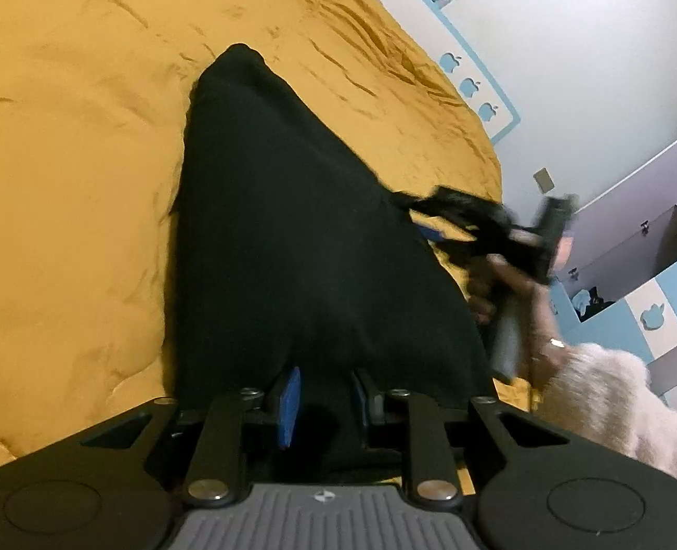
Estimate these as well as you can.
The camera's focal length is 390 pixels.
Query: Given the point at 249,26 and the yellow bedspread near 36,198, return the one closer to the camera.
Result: The yellow bedspread near 36,198
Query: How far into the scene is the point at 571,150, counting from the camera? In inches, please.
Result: 79 inches
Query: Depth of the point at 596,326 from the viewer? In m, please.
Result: 1.75 metres
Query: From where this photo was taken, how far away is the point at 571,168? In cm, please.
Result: 209 centimetres
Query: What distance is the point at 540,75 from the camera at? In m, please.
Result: 1.76 metres
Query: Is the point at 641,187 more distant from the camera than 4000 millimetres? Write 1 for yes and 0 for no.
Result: 0
